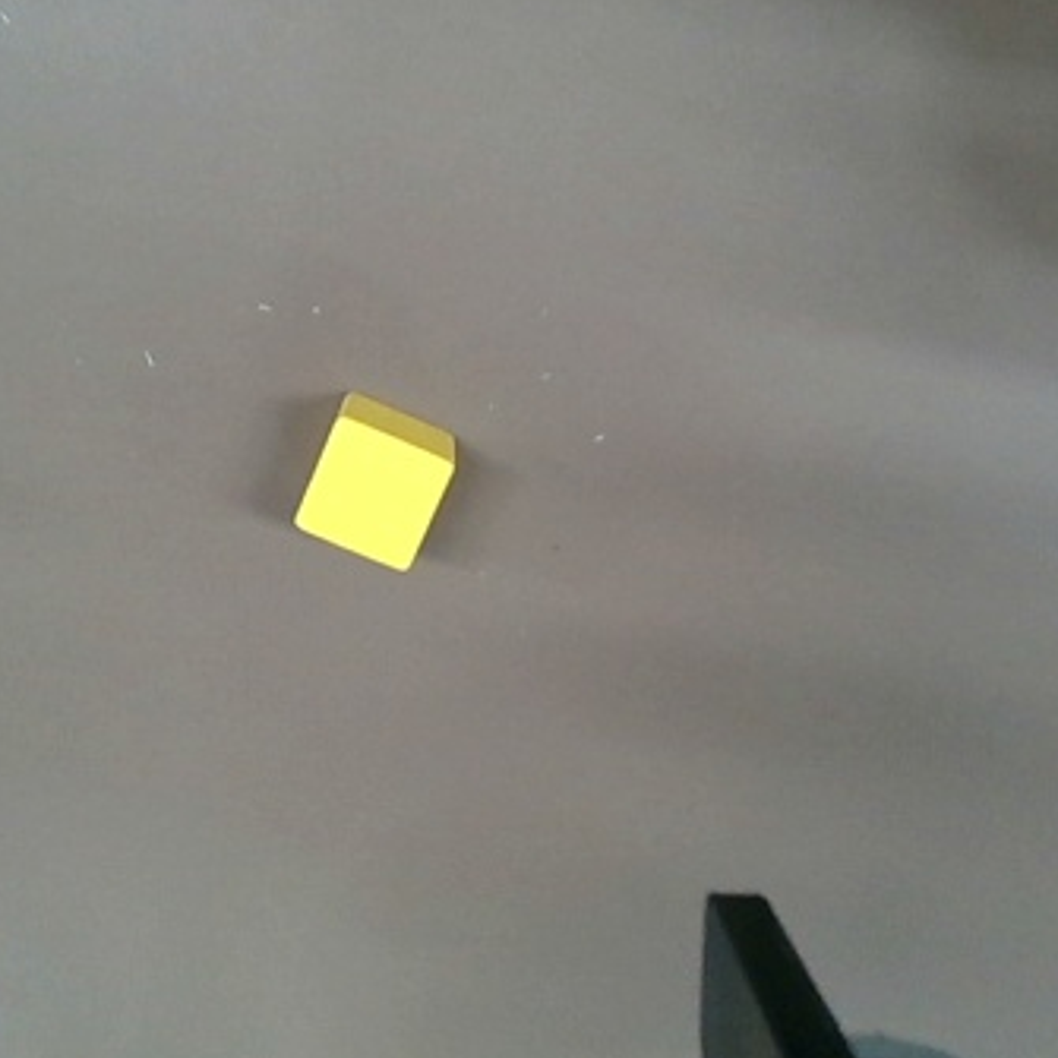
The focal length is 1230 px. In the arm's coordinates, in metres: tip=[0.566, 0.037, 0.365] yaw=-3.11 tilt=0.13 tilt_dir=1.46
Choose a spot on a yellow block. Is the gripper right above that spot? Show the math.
Yellow block: pixel (383, 465)
Where the gripper would land: (417, 408)
Gap right in the picture ≈ -0.012 m
Gap up in the picture ≈ -0.014 m
Picture right, in the arm's axes = (cos(yaw), sin(yaw)) = (cos(-3.11), sin(-3.11)) = (-1.000, -0.032)
Picture up, in the arm's axes = (-sin(yaw), cos(yaw)) = (0.032, -1.000)
Move = gap right × picture right + gap up × picture up = -0.012 × (-1.000, -0.032) + (-0.014) × (0.032, -1.000) = (0.012, 0.014) m
Target = tip + move = (0.566, 0.037) + (0.012, 0.014) = (0.578, 0.051) m
Distance to move = √(0.012² + 0.014²) = 0.018 m
Lined up (within 0.02 m)? 0.018 < 0.02, so yes
